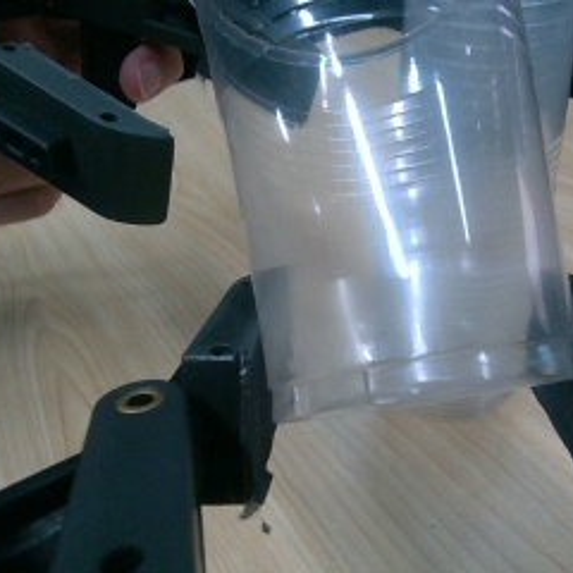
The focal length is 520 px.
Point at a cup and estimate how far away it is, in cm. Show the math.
Pixel: (376, 99)
Edge pixels: (245, 214), (546, 162)
Span in the image = sqrt((546 - 245)**2 + (214 - 162)**2) = 305 px
Physical span ~ 4.9 cm
Distance = focal length * physical span / span in the image = 520 * 4.9 / 305 = 8.4 cm
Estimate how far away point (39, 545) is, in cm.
6.5
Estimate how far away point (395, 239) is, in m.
0.076
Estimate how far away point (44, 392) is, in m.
0.259
